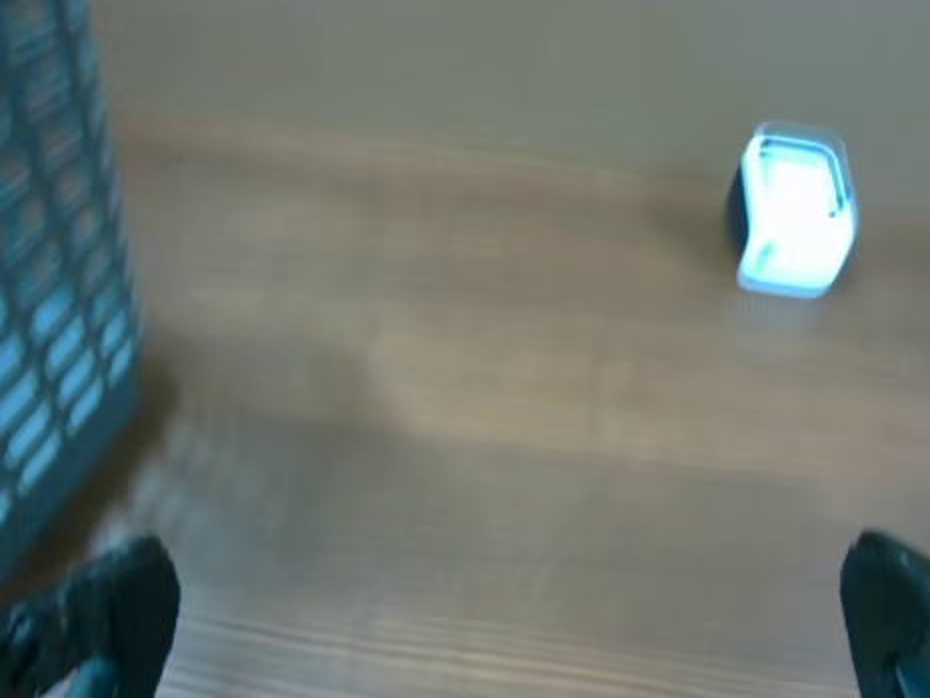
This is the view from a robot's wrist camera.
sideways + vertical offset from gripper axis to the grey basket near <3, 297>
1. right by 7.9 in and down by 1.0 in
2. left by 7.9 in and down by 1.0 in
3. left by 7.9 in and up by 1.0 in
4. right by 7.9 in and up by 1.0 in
2
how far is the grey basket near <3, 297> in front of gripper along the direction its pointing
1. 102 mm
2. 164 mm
2
